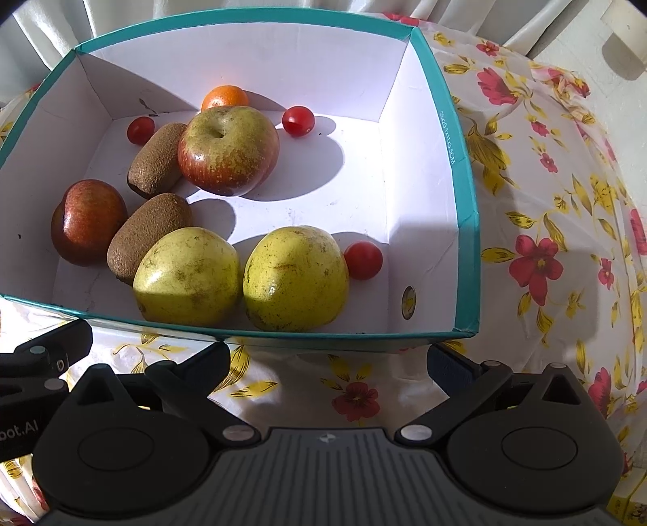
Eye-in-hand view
[INFO] point [501, 104] depth estimate: 11.6 inches.
[INFO] further back: point [489, 390] or point [430, 463]: Point [489, 390].
[INFO] camera distance difference point [394, 101] vs point [429, 185]: 2.2 inches.
